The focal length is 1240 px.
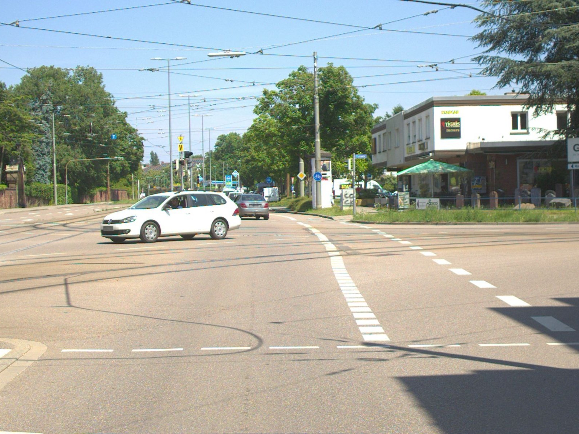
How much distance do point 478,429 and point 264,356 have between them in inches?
144

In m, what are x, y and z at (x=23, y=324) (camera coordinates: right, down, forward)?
(-3.06, 1.24, 14.24)

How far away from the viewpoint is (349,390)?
9.53 m

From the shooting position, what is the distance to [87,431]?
7964 millimetres

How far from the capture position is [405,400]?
358 inches

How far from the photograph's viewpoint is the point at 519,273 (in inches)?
847

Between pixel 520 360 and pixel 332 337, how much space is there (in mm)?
2314

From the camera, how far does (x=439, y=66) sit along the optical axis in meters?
39.1

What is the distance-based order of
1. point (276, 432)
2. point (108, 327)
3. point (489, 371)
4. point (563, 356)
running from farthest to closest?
point (108, 327) > point (563, 356) > point (489, 371) > point (276, 432)

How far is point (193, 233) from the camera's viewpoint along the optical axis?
36.6m

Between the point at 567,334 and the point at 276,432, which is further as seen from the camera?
the point at 567,334

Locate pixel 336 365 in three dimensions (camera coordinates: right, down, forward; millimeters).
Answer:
(412, 1287, 10824)

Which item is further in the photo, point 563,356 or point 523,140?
point 523,140

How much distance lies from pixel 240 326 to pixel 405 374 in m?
3.92

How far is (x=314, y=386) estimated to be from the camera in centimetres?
979

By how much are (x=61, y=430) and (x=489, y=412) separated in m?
2.95

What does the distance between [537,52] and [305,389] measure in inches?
2461

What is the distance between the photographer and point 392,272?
73.3 feet

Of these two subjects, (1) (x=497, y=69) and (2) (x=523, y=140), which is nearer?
(1) (x=497, y=69)

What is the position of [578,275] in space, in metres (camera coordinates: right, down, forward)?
(4.93, 0.99, 21.25)

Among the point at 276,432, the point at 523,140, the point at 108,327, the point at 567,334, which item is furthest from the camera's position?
the point at 523,140

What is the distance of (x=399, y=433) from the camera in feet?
26.2

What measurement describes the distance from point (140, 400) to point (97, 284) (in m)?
11.0
